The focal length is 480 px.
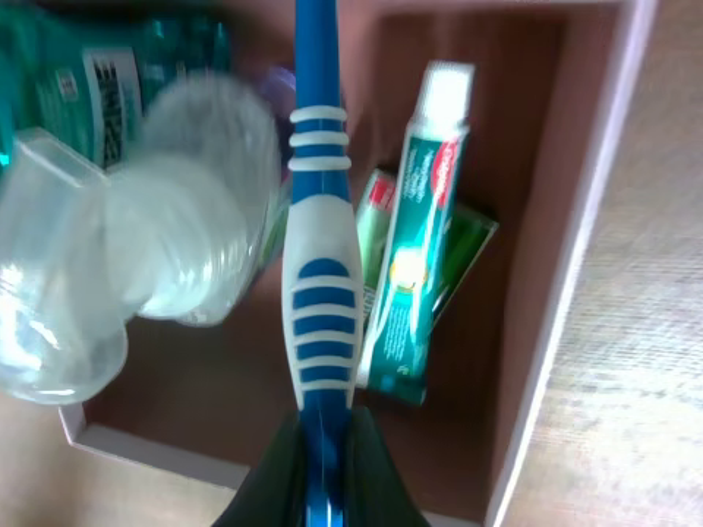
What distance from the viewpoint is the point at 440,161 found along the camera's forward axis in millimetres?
181

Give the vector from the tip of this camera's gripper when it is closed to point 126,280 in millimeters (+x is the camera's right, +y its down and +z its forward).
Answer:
(-41, -31, 6)

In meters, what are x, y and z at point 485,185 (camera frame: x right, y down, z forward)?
(0.059, -0.035, 0.218)

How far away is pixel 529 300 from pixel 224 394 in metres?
0.167

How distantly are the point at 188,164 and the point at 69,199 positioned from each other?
5.6 cm

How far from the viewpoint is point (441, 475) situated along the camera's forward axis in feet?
0.718

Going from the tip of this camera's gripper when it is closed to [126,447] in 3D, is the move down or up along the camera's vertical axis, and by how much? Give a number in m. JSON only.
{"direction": "down", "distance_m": 0.052}

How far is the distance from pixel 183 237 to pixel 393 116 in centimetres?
13.1

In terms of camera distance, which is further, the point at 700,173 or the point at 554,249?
the point at 700,173

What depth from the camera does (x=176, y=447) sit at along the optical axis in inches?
8.59

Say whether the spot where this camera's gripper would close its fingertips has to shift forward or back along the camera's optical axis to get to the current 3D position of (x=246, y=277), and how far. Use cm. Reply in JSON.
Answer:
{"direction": "forward", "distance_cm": 5.1}

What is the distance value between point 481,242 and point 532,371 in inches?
3.13

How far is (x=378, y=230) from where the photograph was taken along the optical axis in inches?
8.34

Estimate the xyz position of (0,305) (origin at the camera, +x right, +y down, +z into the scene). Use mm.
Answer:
(-59, 7, 75)

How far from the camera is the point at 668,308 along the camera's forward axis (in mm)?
226

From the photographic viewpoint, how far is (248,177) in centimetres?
12.9

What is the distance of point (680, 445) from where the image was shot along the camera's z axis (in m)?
0.254

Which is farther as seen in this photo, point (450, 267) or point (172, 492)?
point (172, 492)

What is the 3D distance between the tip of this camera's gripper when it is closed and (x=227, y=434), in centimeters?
15.4

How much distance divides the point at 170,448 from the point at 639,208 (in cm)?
23.5

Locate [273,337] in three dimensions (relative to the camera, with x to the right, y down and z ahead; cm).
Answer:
(-4.6, 4.3, 27.6)

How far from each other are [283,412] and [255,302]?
6.2cm

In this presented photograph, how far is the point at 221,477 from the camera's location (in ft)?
0.673

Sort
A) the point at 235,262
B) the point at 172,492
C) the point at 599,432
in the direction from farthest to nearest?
the point at 172,492 > the point at 599,432 > the point at 235,262

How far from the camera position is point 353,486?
68 mm

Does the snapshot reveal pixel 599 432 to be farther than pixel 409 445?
Yes

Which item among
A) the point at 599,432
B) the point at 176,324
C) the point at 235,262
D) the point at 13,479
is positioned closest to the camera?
the point at 235,262
